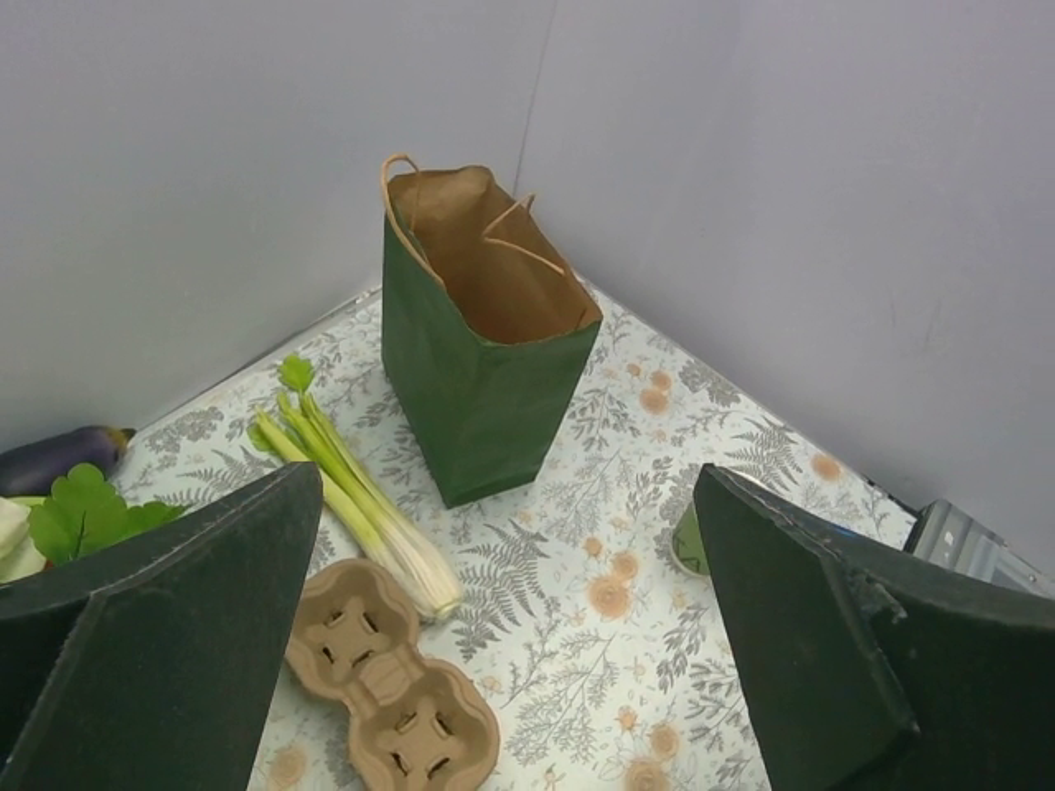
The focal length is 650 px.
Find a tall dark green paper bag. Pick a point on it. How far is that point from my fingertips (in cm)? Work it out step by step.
Where the fingertips would meet: pixel (508, 479), depth ≈ 14.9 cm
Tall dark green paper bag: pixel (488, 317), depth ≈ 68.0 cm
Ahead = object depth - fingertip depth = 68.0 - 14.9 = 53.1 cm
Right of the fingertips ≈ -2.6 cm
Down from the fingertips ≈ -10.6 cm
Distance = √(ahead² + right² + down²) = √(53.1² + (-2.6)² + (-10.6)²) = 54.2 cm
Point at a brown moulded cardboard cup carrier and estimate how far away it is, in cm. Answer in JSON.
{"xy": [422, 734], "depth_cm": 53.6}
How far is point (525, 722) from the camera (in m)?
0.583
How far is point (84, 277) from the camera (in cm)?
54.5
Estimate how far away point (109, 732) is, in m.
0.073
